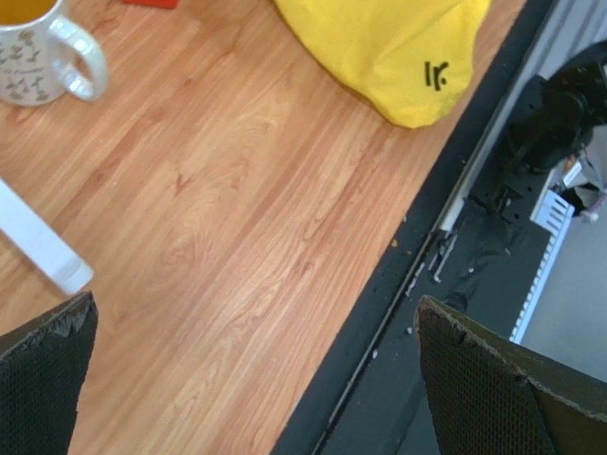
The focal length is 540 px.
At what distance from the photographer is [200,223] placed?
19.78 inches

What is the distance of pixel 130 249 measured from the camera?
18.68 inches

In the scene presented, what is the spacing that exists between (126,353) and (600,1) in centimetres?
75.9

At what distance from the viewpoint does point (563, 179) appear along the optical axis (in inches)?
25.49

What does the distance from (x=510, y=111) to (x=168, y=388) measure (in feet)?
1.628

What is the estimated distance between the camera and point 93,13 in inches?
20.92

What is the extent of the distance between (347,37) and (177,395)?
392 millimetres

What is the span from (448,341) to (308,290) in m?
0.396

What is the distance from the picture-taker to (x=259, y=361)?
48.3 centimetres

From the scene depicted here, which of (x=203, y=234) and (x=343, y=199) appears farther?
(x=343, y=199)

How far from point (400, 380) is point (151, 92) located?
368 mm

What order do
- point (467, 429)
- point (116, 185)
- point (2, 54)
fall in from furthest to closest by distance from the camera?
point (116, 185), point (2, 54), point (467, 429)

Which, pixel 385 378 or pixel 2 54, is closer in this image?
pixel 2 54

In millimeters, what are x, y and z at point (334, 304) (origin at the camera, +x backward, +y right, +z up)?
(-521, 28, -74)

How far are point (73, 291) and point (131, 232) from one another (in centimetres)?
7.7

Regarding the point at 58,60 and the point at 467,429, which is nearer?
the point at 467,429

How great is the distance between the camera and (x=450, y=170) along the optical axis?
62.8cm

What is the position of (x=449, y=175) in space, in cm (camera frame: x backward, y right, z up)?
(-62.6, 16.2, 5.8)

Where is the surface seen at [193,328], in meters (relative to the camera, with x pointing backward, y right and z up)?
(-0.472, -0.098, -0.090)

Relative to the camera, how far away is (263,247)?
516 mm

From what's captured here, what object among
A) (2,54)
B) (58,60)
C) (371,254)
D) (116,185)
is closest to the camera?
(2,54)

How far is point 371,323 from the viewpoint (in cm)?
53.2

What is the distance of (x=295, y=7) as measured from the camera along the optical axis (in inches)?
22.64
